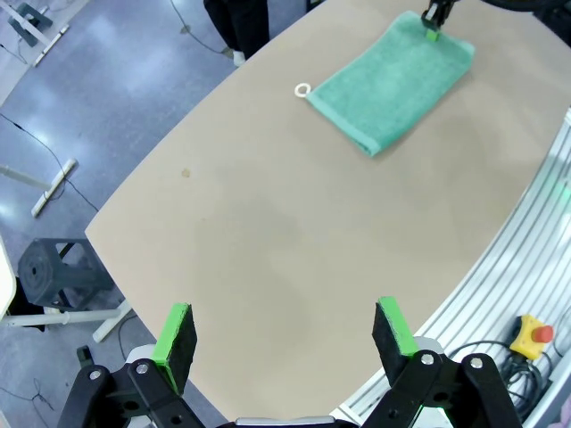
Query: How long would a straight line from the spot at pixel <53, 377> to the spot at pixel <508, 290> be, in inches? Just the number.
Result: 92.4
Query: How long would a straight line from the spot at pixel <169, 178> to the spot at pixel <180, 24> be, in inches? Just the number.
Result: 71.8
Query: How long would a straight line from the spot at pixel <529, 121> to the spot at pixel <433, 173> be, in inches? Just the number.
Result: 10.8
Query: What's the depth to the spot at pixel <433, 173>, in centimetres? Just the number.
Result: 52.7
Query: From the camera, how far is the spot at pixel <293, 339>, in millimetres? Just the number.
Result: 510
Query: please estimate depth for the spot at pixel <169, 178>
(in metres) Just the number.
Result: 0.605
